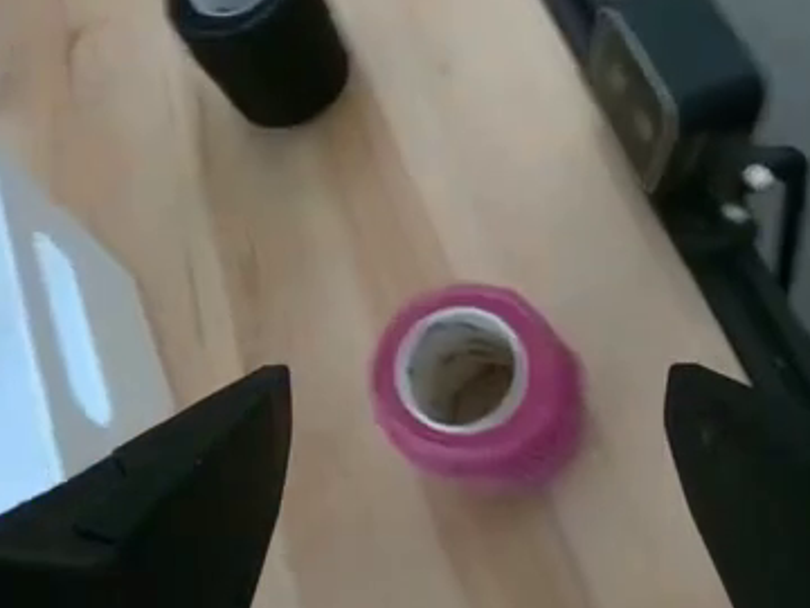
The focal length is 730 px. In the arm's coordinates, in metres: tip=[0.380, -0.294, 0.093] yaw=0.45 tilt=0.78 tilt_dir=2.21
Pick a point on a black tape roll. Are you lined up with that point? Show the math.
Black tape roll: at (257, 23)
Where the gripper would land, going straight down: (508, 449)
Offset right in the image ≈ -0.071 m
Offset up in the image ≈ 0.131 m
Image right, in the arm's axes = (cos(yaw), sin(yaw)) = (cos(0.45), sin(0.45)) = (0.900, 0.435)
Image up, in the arm's axes = (-sin(yaw), cos(yaw)) = (-0.435, 0.900)
Move = offset right * image right + offset up * image up = -0.071 * (0.900, 0.435) + 0.131 * (-0.435, 0.900) = (-0.121, 0.087) m
Target = tip + move = (0.380, -0.294) + (-0.121, 0.087) = (0.259, -0.207) m
Length of the move = sqrt((-0.121)^2 + 0.087^2) = 0.149 m
Lined up (within 0.02 m)? 0.149 >= 0.02, so no
